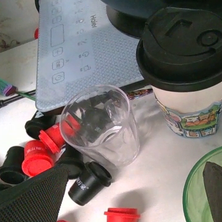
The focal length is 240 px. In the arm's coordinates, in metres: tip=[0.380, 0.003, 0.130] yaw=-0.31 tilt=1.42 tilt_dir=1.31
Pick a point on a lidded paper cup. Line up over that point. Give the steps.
Lidded paper cup: pixel (192, 61)
Spot straight below the gripper: (161, 216)
Error right in the image ≈ 0.050 m
Error up in the image ≈ 0.078 m
Image right, in the arm's axes = (cos(yaw), sin(yaw)) = (cos(-0.31), sin(-0.31)) = (0.952, -0.305)
Image up, in the arm's axes = (-sin(yaw), cos(yaw)) = (0.305, 0.952)
Move = error right × image right + error up × image up = 0.050 × (0.952, -0.305) + 0.078 × (0.305, 0.952) = (0.071, 0.059) m
New position = tip + move = (0.380, 0.003) + (0.071, 0.059) = (0.451, 0.062) m
Length of the move = √(0.071² + 0.059²) = 0.092 m
Lined up already (within 0.02 m)? 0.092 ≥ 0.02, so no
